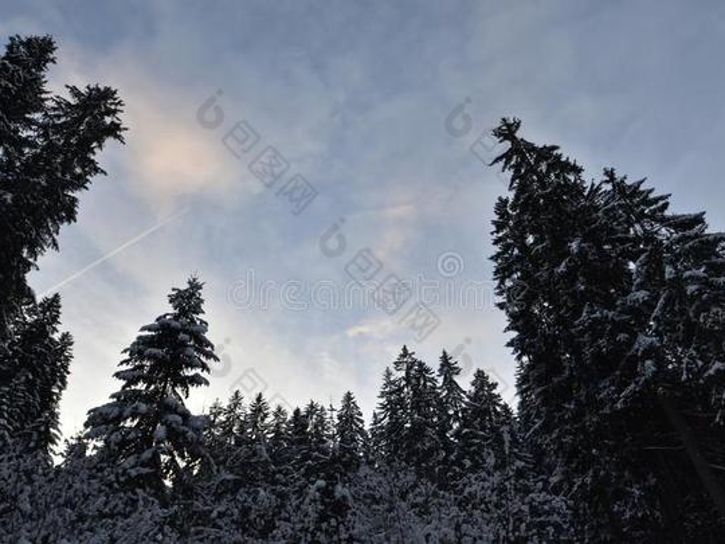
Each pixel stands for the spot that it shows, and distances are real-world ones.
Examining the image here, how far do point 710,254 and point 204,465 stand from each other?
19.9 meters

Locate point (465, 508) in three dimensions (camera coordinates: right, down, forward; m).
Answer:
(3.21, 7.35, 14.72)

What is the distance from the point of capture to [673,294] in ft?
45.8

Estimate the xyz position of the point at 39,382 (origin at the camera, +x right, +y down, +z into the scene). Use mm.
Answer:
(-22464, 7675, 33826)

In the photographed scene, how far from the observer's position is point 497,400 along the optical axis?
39.7 meters

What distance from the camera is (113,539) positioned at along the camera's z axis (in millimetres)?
9593

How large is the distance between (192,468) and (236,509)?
4.03 m

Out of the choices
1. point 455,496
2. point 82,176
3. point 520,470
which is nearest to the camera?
point 455,496

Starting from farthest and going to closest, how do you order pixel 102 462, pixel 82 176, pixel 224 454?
pixel 224 454 > pixel 82 176 > pixel 102 462

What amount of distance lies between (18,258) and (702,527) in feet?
75.3

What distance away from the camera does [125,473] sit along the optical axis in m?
17.0

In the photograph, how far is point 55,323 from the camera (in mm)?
35227

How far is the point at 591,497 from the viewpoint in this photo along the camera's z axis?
649 inches

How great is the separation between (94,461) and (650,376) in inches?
552

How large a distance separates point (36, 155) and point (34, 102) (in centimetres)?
178

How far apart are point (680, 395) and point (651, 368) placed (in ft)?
7.80

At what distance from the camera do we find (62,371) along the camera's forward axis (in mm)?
40880

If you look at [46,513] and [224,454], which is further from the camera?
[224,454]

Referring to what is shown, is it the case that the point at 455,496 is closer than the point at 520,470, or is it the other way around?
the point at 455,496

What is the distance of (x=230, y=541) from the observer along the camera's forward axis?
12953 mm

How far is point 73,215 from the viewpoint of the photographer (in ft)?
55.1

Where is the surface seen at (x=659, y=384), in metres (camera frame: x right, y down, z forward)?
(8.68, 3.29, 13.63)

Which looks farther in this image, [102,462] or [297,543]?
[297,543]
